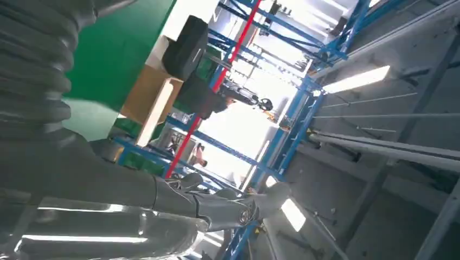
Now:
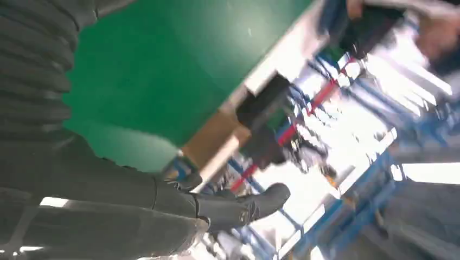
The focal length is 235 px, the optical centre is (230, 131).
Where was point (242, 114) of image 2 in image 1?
[169, 63]
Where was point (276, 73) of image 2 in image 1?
[192, 18]
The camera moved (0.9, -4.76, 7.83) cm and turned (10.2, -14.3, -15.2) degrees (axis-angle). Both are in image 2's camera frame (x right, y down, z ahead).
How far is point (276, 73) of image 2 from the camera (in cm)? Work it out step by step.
In image 1: (192, 18)
Lens distortion: small
Without the rotation = (192, 18) rotated by (-10.2, 14.3, 15.2) degrees = (275, 67)
Parallax in y = 67 - 73 = -6 px, too small to triangulate
Depth by eye ≈ 95.0 cm
